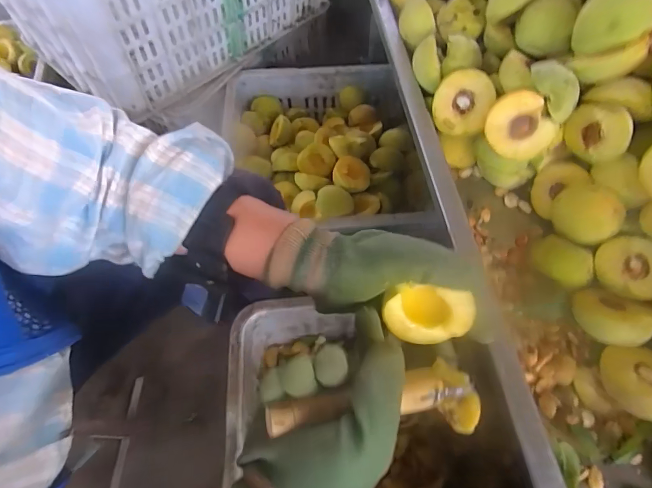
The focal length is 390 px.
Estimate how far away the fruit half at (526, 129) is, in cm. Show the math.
Edge pixels: (483, 126), (560, 126)
True size ~ 7.3 cm
Apparent size = 560 - 483 = 77 px
Distance = focal length * true size / apparent size = 390 * 7.3 / 77 = 37.0 cm
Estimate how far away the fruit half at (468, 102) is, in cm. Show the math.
Edge pixels: (467, 68), (467, 136)
True size ~ 7.2 cm
Apparent size = 136 - 68 = 68 px
Distance = focal length * true size / apparent size = 390 * 7.2 / 68 = 41.3 cm
